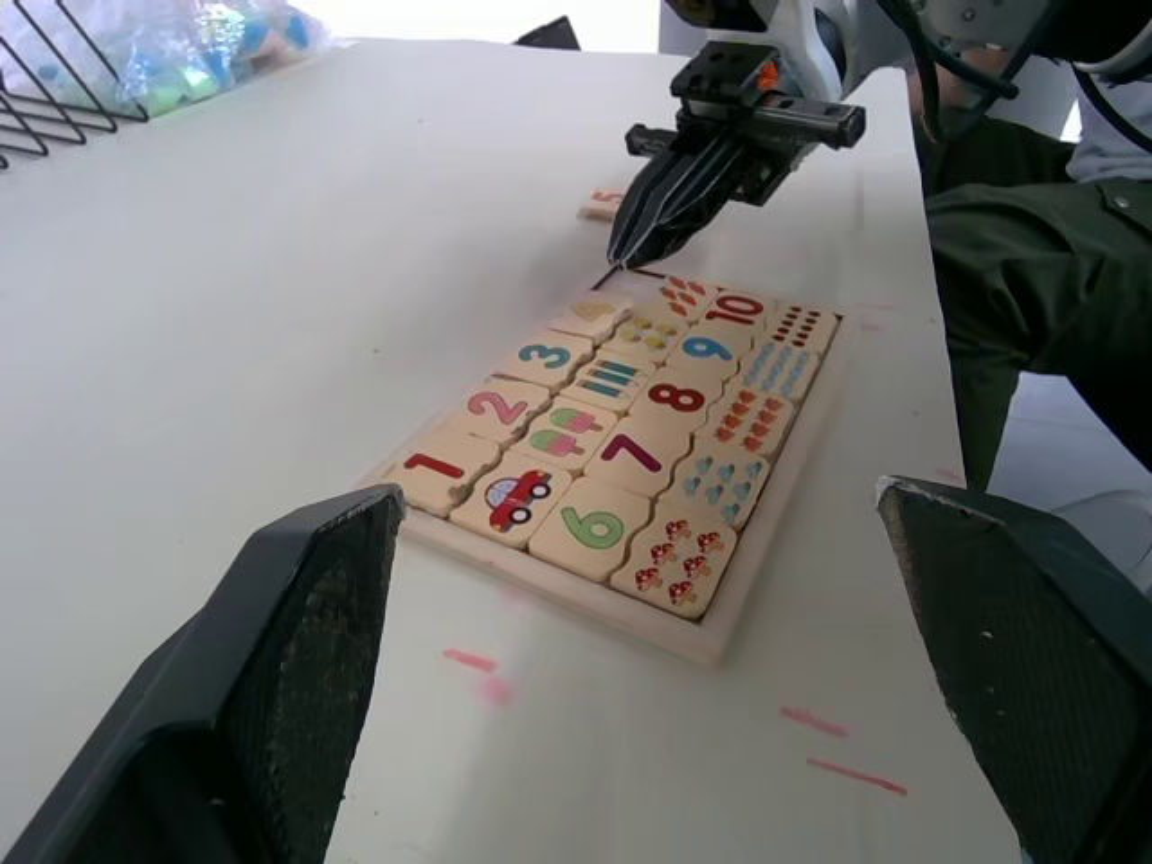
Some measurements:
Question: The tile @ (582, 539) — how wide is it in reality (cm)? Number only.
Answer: 2.6

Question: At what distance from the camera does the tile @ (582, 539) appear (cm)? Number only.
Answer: 21.7

